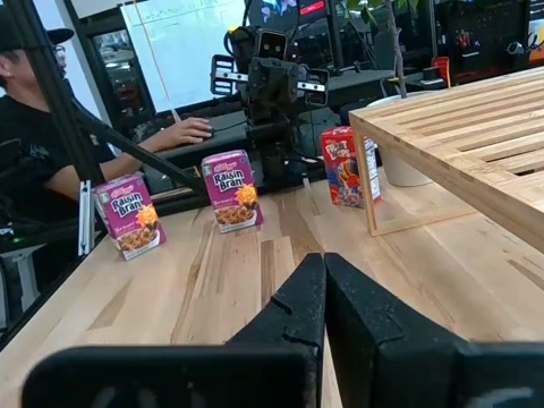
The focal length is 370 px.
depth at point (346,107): 51.5 inches.
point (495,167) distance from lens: 7.5 inches.
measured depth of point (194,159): 46.8 inches.
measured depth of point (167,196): 34.5 inches.
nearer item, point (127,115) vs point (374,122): Point (374,122).
